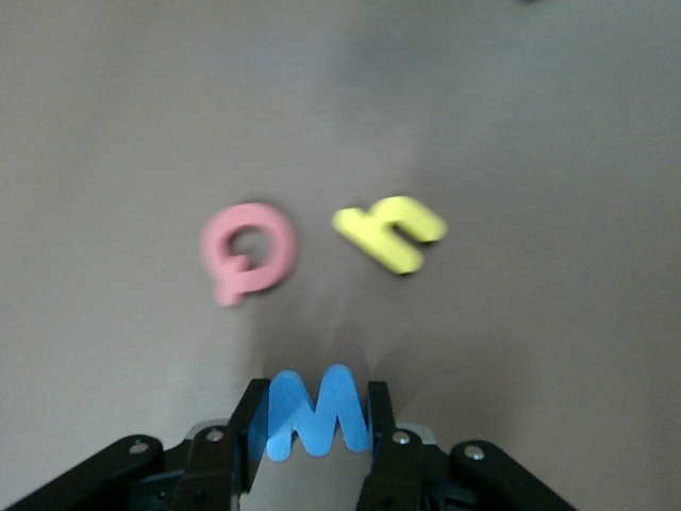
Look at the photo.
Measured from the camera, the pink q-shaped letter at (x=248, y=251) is 160 mm away.
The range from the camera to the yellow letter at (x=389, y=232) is 157 mm.
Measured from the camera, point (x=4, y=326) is 166 mm away.
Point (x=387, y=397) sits 145 mm from the camera.
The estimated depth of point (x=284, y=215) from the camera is 160 mm.
